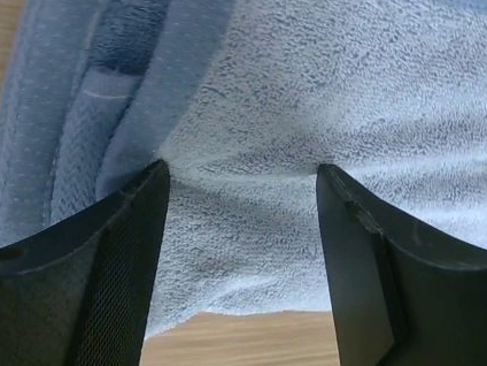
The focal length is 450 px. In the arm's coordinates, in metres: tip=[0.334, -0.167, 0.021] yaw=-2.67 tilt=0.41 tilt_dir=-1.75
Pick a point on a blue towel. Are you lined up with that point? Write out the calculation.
Blue towel: pixel (224, 23)
Spot straight below the gripper: (244, 172)
Error right in the image ~ -0.005 m
Error up in the image ~ 0.051 m
Image right, in the arm's axes = (cos(yaw), sin(yaw)) = (cos(-2.67), sin(-2.67)) = (-0.891, -0.454)
Image up, in the arm's axes = (-sin(yaw), cos(yaw)) = (0.454, -0.891)
Move = error right * image right + error up * image up = -0.005 * (-0.891, -0.454) + 0.051 * (0.454, -0.891) = (0.028, -0.043) m
New position = tip + move = (0.334, -0.167) + (0.028, -0.043) = (0.362, -0.210) m
Length of the move = sqrt(0.028**2 + (-0.043)**2) = 0.051 m
Lined up (within 0.02 m)? 0.051 >= 0.02, so no
